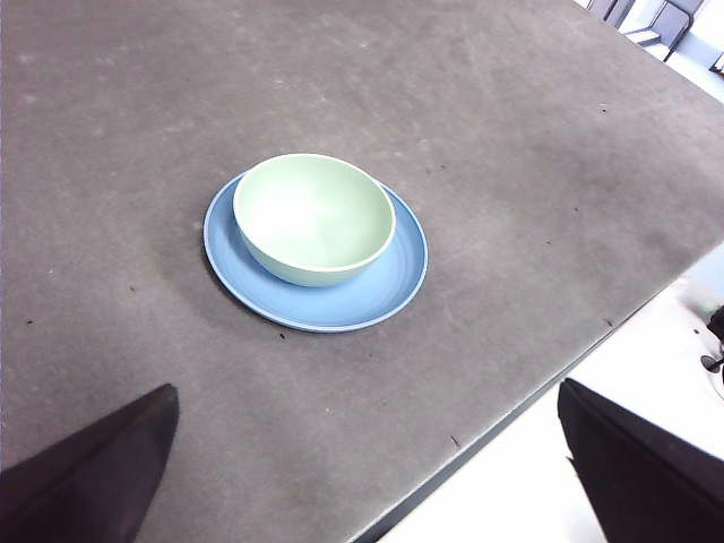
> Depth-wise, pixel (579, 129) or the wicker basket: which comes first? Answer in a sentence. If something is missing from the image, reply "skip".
skip
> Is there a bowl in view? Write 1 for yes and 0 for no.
1
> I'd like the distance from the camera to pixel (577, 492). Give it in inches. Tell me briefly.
Somewhere near 15.6 in.
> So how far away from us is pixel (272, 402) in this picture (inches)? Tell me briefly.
Roughly 15.0 in from the viewpoint.
